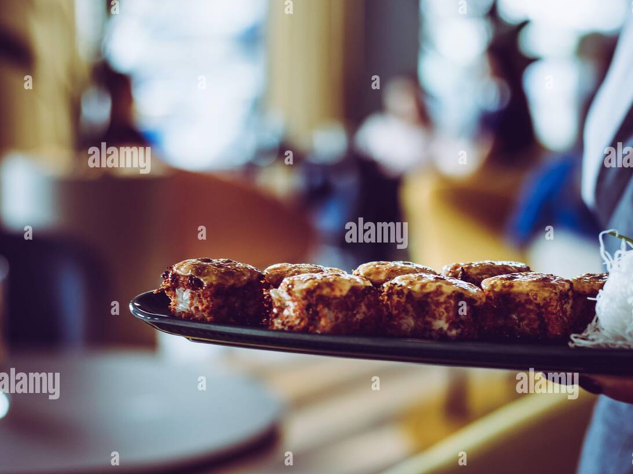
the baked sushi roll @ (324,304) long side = 5 cm
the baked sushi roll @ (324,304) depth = 44 cm
